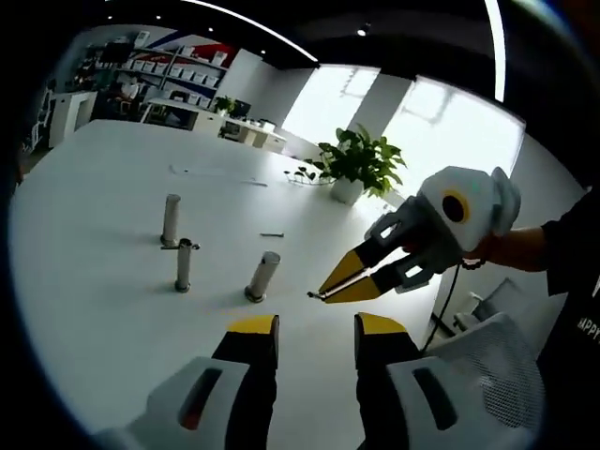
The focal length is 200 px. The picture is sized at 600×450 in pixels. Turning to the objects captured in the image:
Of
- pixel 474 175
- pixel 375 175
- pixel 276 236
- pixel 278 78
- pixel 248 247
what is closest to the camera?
pixel 474 175

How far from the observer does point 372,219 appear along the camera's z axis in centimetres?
90.6

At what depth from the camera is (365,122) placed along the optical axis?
2643mm

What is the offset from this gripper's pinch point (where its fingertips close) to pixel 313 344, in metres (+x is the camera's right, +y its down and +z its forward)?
(-0.002, 0.075, 0.086)

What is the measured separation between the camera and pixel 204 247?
247mm

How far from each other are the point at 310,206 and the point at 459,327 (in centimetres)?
159.1

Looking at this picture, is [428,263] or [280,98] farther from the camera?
[280,98]

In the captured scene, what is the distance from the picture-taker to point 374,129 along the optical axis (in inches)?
99.66

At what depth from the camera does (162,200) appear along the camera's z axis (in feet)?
0.90

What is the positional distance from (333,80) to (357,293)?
4443mm

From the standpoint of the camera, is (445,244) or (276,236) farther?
(276,236)

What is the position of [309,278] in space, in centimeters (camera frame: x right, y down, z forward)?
(-0.3, 8.0, 30.9)

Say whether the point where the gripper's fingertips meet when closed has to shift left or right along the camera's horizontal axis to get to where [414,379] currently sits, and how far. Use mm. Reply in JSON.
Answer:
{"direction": "right", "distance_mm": 31}

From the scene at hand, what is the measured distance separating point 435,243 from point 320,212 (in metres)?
0.47

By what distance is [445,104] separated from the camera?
184.5 centimetres

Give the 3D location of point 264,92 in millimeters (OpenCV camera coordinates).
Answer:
(-1364, -3940, 4658)

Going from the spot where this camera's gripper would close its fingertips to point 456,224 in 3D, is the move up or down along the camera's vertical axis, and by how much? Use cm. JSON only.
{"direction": "up", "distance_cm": 6.2}

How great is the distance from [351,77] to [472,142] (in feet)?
8.47

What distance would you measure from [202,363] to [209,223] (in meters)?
0.28

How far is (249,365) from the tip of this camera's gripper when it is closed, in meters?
0.06

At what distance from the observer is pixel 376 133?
2.51 m

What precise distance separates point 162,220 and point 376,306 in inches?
15.06

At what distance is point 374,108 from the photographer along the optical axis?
252.4cm

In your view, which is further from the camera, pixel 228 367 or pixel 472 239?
pixel 472 239

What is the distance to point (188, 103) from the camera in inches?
133.78

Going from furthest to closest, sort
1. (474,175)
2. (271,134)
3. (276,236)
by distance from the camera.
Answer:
(271,134), (276,236), (474,175)

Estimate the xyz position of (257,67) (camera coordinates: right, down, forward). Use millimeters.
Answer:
(-1511, -4465, 3992)
